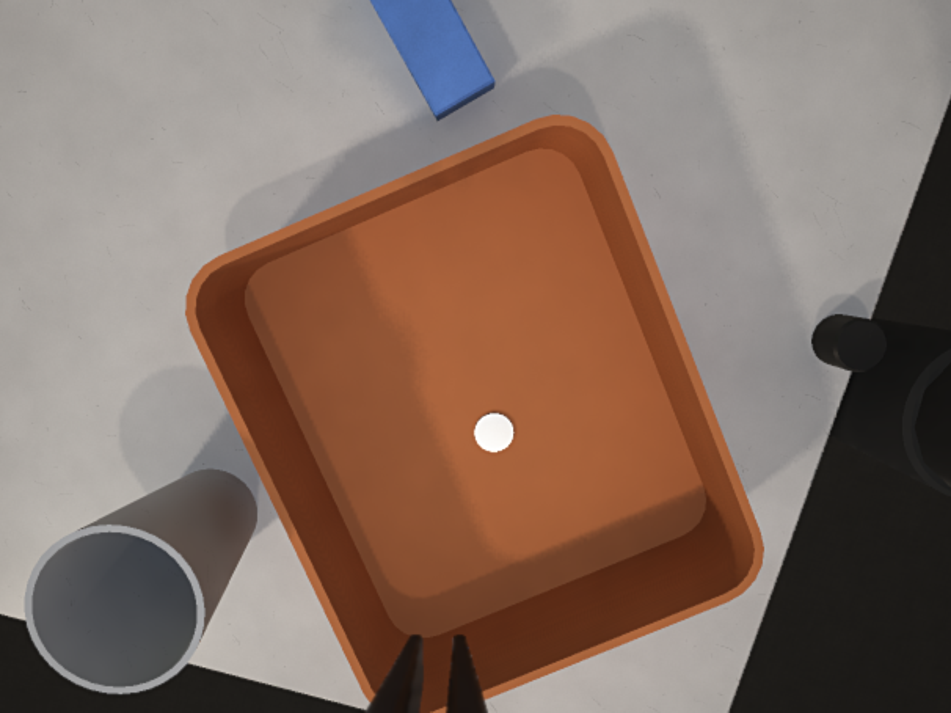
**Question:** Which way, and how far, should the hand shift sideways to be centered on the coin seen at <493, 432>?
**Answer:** Right 0.5 in.

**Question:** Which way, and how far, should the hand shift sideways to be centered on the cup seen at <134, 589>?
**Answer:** Left 6.5 in.

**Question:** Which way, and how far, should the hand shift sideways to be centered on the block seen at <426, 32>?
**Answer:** Left 0.8 in.

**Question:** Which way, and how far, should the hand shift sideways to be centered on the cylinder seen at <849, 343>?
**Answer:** Right 7.8 in.

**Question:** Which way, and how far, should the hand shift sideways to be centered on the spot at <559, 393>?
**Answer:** Right 2.0 in.

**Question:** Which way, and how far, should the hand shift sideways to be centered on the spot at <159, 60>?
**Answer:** Left 6.3 in.

